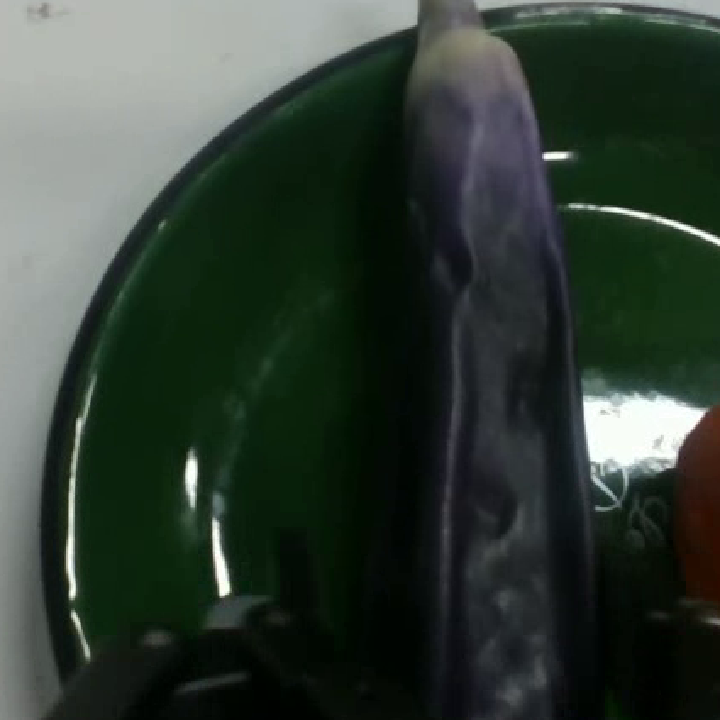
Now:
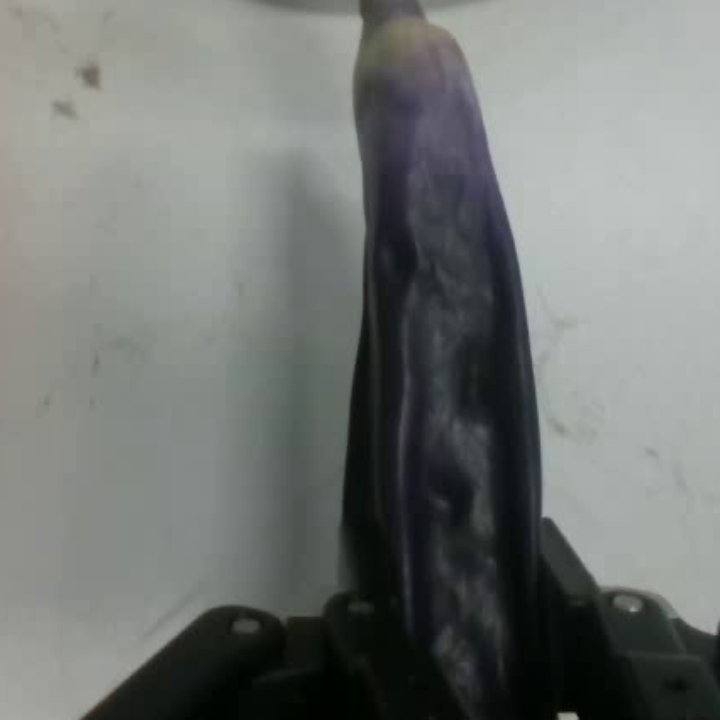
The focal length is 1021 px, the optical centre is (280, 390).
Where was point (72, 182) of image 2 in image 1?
out of view
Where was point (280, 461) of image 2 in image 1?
out of view
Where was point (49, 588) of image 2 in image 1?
out of view
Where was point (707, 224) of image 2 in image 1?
out of view
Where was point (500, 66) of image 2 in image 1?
out of view
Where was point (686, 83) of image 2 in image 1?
out of view
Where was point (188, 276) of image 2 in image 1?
out of view
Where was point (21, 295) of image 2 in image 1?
out of view
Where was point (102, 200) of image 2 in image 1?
out of view
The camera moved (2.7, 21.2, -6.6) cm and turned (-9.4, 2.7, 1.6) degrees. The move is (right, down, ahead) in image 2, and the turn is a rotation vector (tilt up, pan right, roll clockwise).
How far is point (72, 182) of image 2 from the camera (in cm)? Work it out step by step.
Same point in image 1: out of view, so can't triangulate
Depth ~ 26.8 cm
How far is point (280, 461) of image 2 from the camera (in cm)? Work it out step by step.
Same point in image 1: out of view, so can't triangulate
Depth ~ 25.6 cm
